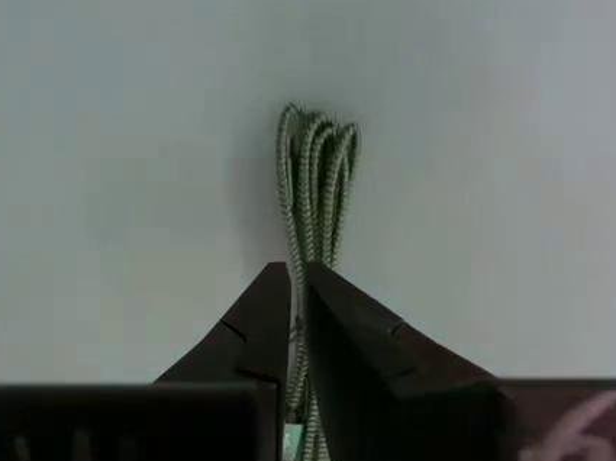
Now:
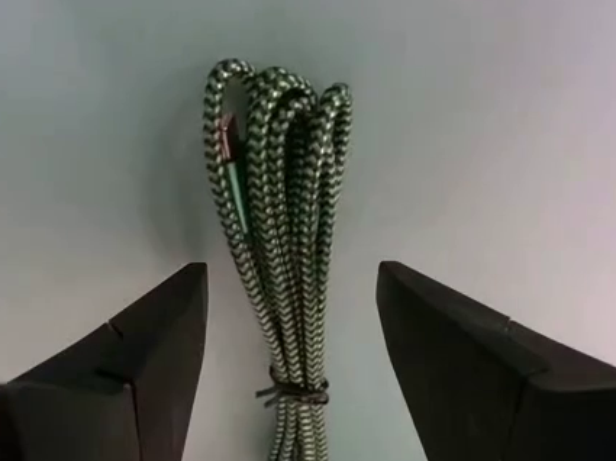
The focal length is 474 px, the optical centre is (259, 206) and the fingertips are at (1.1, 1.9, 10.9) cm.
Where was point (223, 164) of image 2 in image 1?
[285, 163]
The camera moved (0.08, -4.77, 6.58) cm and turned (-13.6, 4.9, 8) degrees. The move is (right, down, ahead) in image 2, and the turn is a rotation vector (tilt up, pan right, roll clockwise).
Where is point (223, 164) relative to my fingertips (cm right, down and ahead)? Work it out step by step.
Same point in image 1: (285, 163)
Lens distortion: small
Without the rotation = (285, 163) rotated by (13.6, -4.9, -8) degrees = (230, 45)
Parallax in y = 45 − 164 = -119 px
Pixels from centre = 45 − 206 = -161 px
Depth = (focal length × move down − pixels from centre × move ahead) ÷ parallax = (474 × (-4.77) − (-161) × 6.58) ÷ (-119) = (-2260.98 − (-1059.38)) ÷ (-119) = -1201.6 ÷ (-119) = 10.1 cm
Right of the camera = (x − centre x) × depth ÷ focal length = (223 − 259) × 10.1 ÷ 474 = -0.8 cm
Down from the camera = (y − centre y) × depth ÷ focal length = (164 − 206) × 10.1 ÷ 474 = -0.9 cm
From the fingertips = (right, down, depth) − fingertips = (-0.8, -0.9, 10.1) − (1.1, 1.9, 10.9) = (-1.9, -2.8, -0.8) cm
Between the fingers? no
